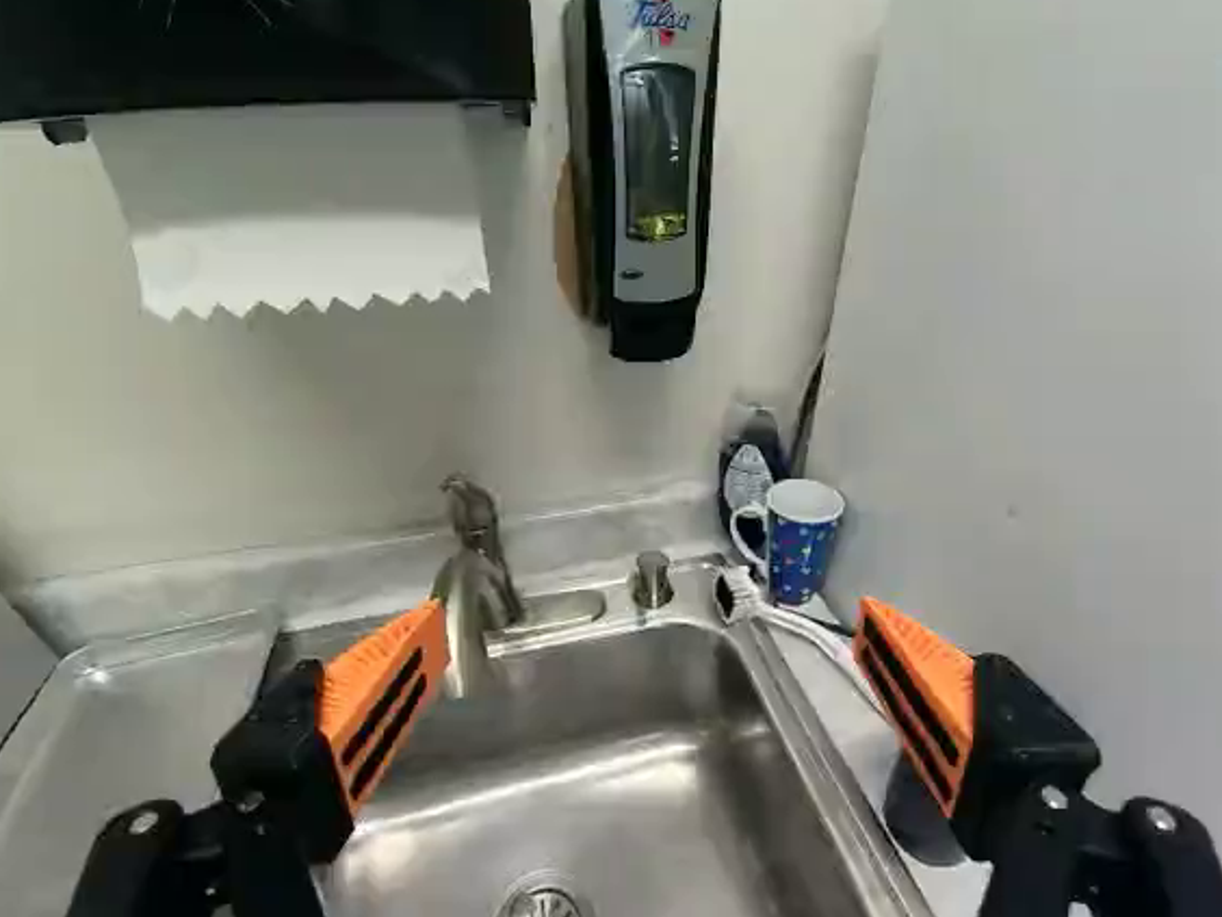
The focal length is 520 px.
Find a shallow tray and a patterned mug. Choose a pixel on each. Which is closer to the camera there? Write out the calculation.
Shallow tray: pixel (128, 753), depth ≈ 49.8 cm
Patterned mug: pixel (802, 540), depth ≈ 59.0 cm
Comparison: 49.8 < 59.0
Answer: shallow tray
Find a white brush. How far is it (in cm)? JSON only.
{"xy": [739, 595], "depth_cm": 61.2}
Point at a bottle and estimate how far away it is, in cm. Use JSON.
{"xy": [748, 467], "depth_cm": 64.2}
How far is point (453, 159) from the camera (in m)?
0.32
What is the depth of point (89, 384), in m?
0.47
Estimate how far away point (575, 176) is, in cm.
48.0
